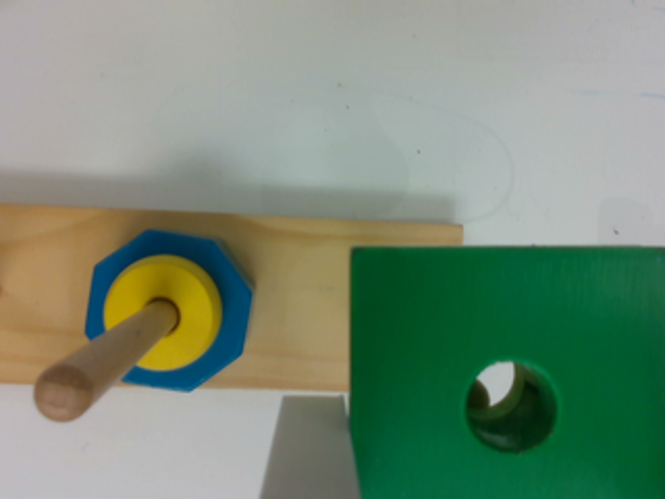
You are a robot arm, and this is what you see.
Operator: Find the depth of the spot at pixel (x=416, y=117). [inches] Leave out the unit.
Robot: 13.1
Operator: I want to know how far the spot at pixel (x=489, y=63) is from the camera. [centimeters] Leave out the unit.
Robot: 33.4
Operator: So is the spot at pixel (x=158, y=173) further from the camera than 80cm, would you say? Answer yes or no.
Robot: No
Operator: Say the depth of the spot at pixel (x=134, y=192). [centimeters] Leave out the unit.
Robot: 32.8
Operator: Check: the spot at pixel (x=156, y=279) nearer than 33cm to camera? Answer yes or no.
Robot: Yes
